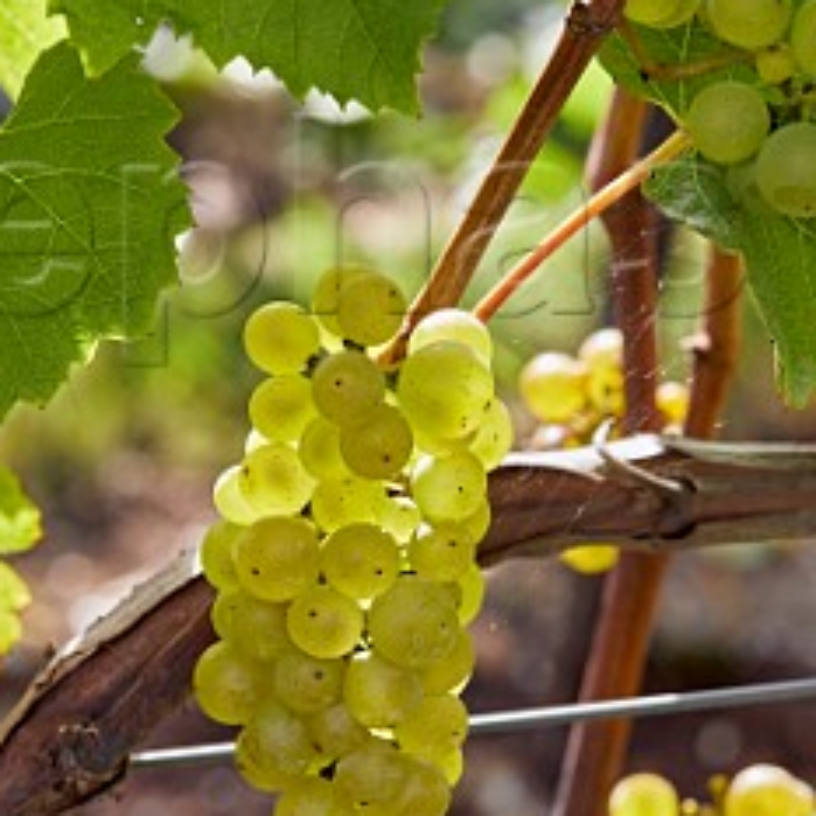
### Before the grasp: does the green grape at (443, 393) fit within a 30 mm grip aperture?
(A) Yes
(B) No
(A) Yes

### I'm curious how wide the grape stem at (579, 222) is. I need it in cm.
0.3 cm.

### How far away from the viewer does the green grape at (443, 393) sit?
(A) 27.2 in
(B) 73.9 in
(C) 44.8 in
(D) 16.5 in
(A) 27.2 in

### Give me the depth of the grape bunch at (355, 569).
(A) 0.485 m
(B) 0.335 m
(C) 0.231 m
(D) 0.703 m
(D) 0.703 m

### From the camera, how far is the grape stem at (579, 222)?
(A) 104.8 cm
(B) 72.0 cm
(B) 72.0 cm

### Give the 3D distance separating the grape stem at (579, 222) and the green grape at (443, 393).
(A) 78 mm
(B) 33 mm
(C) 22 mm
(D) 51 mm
(D) 51 mm

